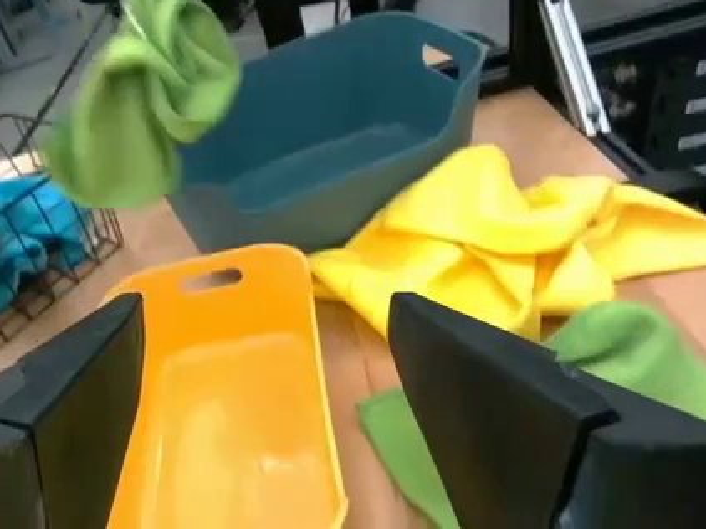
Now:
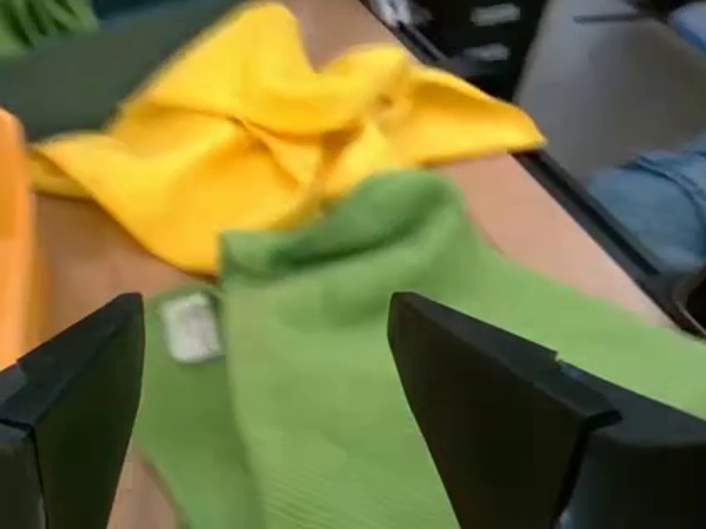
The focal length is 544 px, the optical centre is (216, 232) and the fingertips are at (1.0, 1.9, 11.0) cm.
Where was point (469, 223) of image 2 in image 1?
[676, 347]
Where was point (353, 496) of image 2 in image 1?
out of view
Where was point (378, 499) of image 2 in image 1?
out of view
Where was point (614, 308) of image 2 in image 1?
out of view
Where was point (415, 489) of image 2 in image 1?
out of view
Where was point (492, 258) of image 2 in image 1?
[703, 375]
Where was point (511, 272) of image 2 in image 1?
out of view
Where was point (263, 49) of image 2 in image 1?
[480, 184]
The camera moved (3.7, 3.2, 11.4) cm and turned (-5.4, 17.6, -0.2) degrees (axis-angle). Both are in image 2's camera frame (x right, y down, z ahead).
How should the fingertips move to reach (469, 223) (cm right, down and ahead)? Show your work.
Match in image 1: (676, 347)
Lens distortion: small
Without the rotation = (676, 347) rotated by (5.4, -17.6, 0.2) degrees = (439, 280)
Shift in y = 280 - 223 = 57 px
Pixels from centre = 280 - 232 = 48 px
Depth = (focal length × move down - pixels from centre × move ahead) / shift = (544 × 3.2 - 48 × 11.4) / 57 = (1740.8 - 547.2) / 57 = 1193.6 / 57 = 20.9 cm
Right of the camera = (x - centre x) × depth / focal length = (469 - 216) × 20.9 / 544 = 9.7 cm
Down from the camera = (y - centre y) × depth / focal length = (223 - 232) × 20.9 / 544 = -0.3 cm
Offset = (right, down, depth) - fingertips = (9.7, -0.3, 20.9) - (1.0, 1.9, 11.0) = (8.7, -2.2, 9.9) cm
Between the fingers? no
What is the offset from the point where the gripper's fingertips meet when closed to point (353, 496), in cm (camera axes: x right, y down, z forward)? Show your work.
Match in image 1: out of view, so can't triangulate
Estimated depth ≈ 14.1 cm
Right of the camera = (x - centre x) × depth / focal length = (353 - 216) × 14.1 / 544 = 3.6 cm
Down from the camera = (y - centre y) × depth / focal length = (496 - 232) × 14.1 / 544 = 6.8 cm
Offset = (right, down, depth) - fingertips = (3.6, 6.8, 14.1) - (1.0, 1.9, 11.0) = (2.6, 4.9, 3.1) cm
Between the fingers? no
